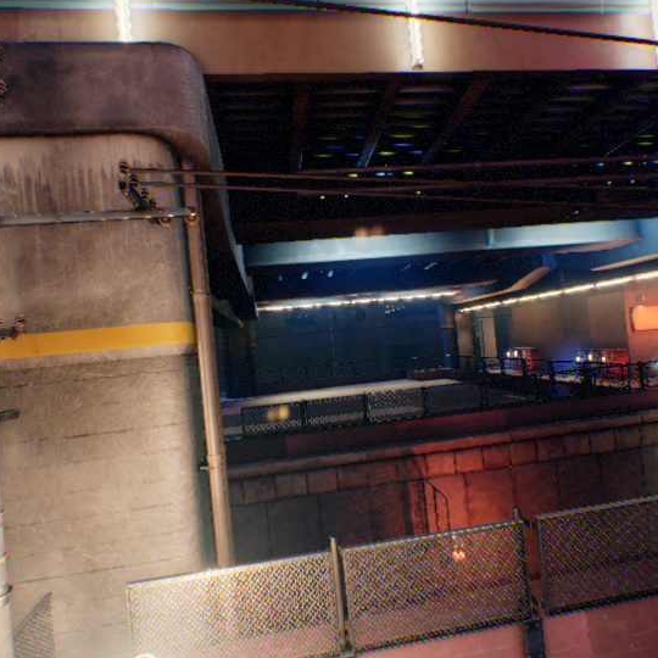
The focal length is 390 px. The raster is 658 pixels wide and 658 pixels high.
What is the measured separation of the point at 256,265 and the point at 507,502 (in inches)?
555

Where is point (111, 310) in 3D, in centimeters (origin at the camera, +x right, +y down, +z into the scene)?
(-318, -27, 559)

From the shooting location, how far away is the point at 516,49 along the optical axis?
25.1 feet

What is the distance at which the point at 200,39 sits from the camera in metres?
6.73

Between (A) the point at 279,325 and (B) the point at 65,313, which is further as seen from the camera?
(A) the point at 279,325

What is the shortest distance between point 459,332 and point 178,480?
3666 centimetres

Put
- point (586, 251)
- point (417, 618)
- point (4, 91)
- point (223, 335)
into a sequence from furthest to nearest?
point (223, 335)
point (586, 251)
point (4, 91)
point (417, 618)

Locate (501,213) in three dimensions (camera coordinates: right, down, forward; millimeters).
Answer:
(5052, -3369, 11741)

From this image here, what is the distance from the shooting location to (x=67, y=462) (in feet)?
17.9

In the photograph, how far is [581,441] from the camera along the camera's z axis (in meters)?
16.7

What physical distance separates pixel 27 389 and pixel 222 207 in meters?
4.65

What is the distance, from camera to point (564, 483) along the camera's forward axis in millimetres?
16547

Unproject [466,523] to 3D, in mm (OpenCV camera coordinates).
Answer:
(5529, 7908, 15822)

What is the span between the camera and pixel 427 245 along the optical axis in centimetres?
1662

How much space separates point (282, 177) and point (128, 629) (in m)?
6.54

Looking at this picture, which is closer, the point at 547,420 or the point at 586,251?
the point at 547,420

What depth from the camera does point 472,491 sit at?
626 inches

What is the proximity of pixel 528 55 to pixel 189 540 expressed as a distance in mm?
10413

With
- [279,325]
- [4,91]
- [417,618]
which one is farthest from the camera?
[279,325]

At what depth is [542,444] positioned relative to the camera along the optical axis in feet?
53.9

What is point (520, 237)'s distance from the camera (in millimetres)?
17288

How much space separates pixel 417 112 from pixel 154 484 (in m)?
9.16

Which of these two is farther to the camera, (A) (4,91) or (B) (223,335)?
(B) (223,335)
